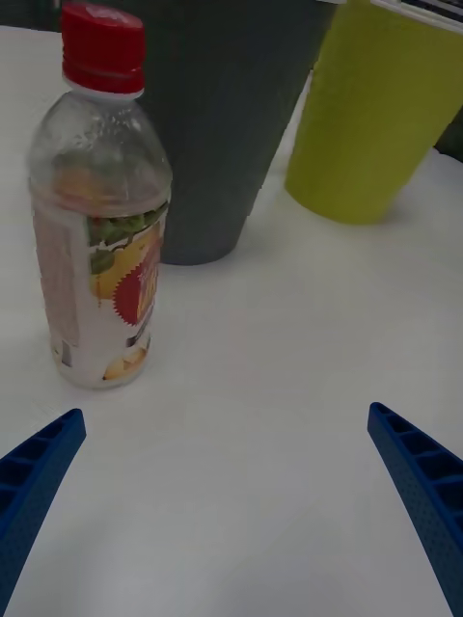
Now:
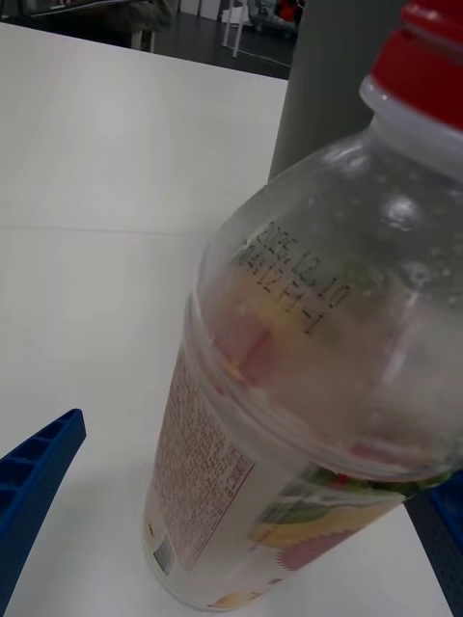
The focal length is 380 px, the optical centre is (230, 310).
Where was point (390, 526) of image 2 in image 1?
[212, 332]
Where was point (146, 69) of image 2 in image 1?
out of view
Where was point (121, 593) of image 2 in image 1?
[46, 396]
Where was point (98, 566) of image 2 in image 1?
[27, 388]
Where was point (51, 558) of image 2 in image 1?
out of view
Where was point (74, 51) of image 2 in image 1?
out of view
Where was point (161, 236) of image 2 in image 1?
[15, 191]
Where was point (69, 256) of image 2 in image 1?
out of view
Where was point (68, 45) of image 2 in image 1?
out of view
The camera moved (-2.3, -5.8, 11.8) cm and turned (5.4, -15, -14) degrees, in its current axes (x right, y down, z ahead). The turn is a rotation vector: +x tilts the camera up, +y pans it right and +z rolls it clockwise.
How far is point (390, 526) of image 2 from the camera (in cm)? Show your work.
Same point in image 1: (212, 332)
Lens distortion: small
Corrected for the turn = (212, 332) rotated by (-5.4, 15, 14) degrees = (303, 376)
Shift in y = 376 - 526 = -150 px
Pixels from centre = 376 - 310 = 66 px
Depth = (focal length * move down - pixels from centre * move ahead) / shift = (380 * (-5.8) - 66 * 11.8) / (-150) = (-2204 - 778.8) / (-150) = -2982.8 / (-150) = 19.9 cm
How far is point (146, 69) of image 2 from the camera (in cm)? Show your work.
Same point in image 1: out of view, so can't triangulate
Estimated depth ≈ 63.8 cm
